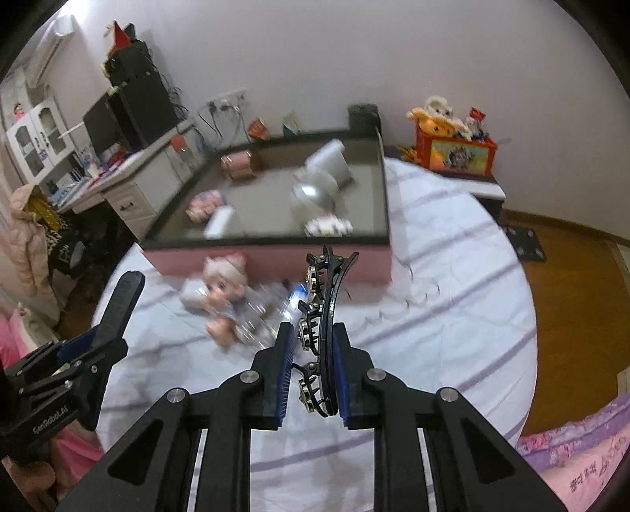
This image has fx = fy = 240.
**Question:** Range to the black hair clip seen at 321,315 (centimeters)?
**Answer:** Roughly 12 cm

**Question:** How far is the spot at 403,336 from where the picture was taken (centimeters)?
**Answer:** Roughly 18 cm

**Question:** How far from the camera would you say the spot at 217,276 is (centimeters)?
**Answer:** Roughly 20 cm

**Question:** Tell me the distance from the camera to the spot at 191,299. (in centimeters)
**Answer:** Roughly 23 cm

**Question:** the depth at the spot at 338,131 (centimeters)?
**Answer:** Roughly 32 cm

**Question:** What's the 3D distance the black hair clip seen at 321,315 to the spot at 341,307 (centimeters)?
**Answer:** Roughly 9 cm

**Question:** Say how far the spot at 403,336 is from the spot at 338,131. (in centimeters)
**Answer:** Roughly 30 cm

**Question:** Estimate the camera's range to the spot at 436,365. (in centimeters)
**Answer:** Roughly 15 cm

